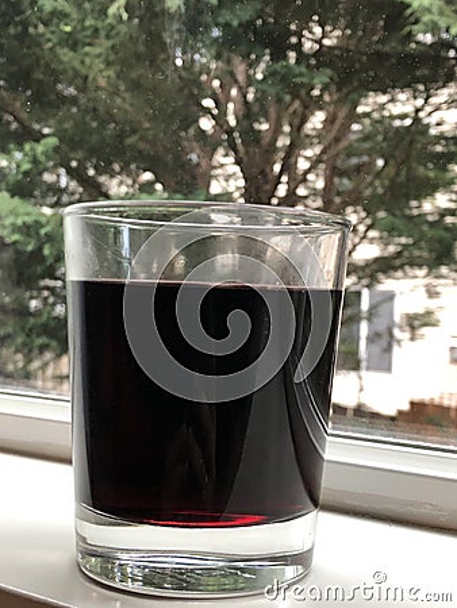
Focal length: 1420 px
Camera-to-red wine range?
38.9 cm.
Of the two, the spot at pixel (456,515) and the clear glass tumbler, which is closest to the camera?
The clear glass tumbler.
Given 80 cm, is the spot at pixel (388,49) nearer the camera than that?
Yes.
Where along the depth axis is the glass rim, counting from the camera?
41.2 cm.
Estimate the camera's range to the thick glass base.
38.6 cm.
